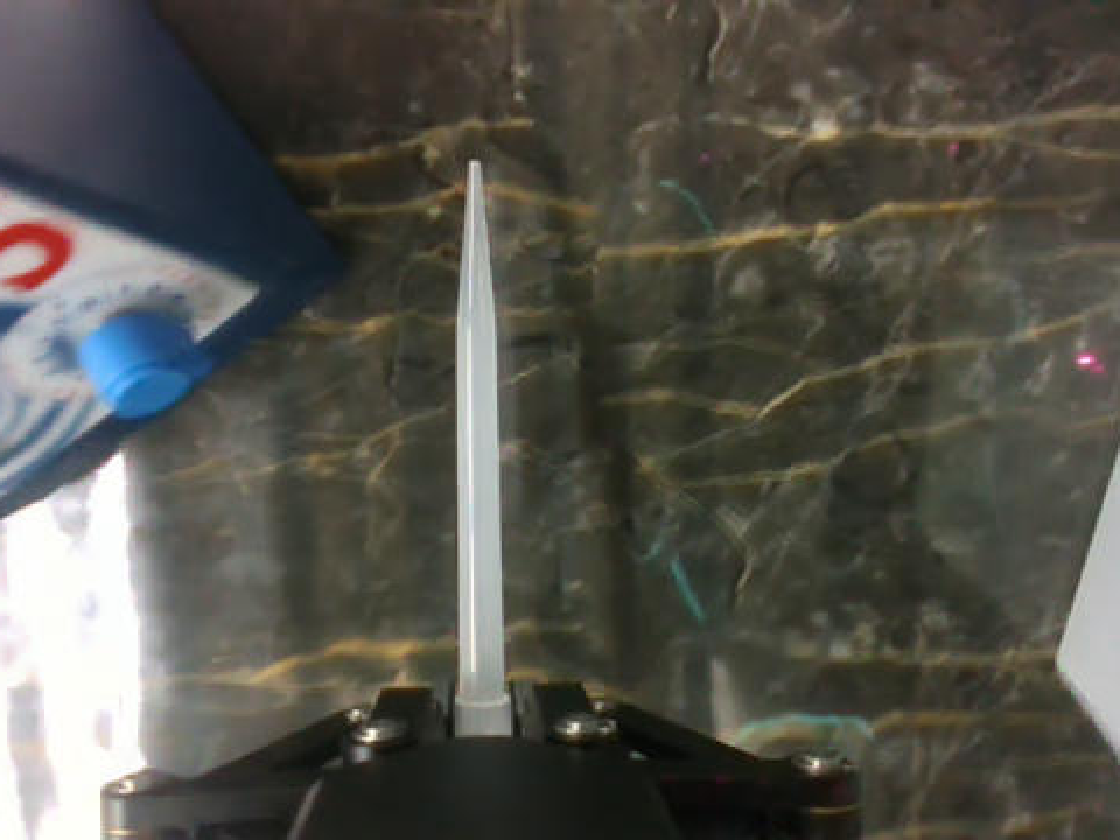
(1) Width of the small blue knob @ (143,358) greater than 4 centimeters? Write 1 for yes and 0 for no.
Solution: 0
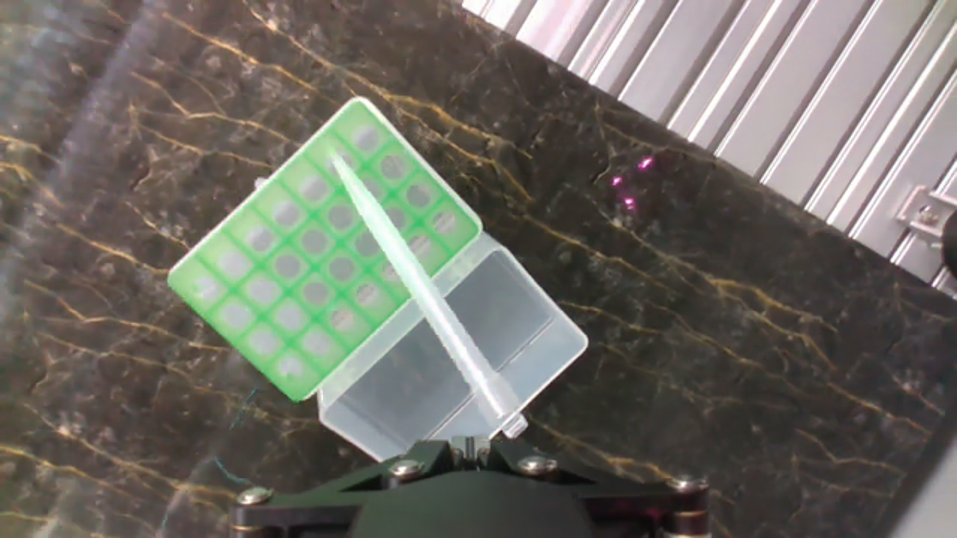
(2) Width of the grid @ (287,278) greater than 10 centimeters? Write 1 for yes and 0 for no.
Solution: 0
